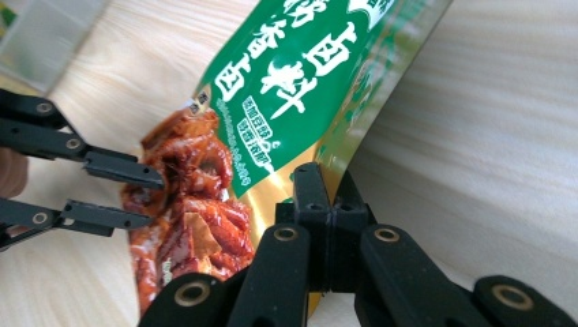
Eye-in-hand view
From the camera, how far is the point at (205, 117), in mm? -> 168 mm.
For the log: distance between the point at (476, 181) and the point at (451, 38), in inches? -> 2.7 in.
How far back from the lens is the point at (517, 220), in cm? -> 10.6 cm.
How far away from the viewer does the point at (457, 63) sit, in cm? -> 13.3 cm.
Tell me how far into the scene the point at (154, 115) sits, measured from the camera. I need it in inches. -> 8.7 in.
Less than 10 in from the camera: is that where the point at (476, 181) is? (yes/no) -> Yes.
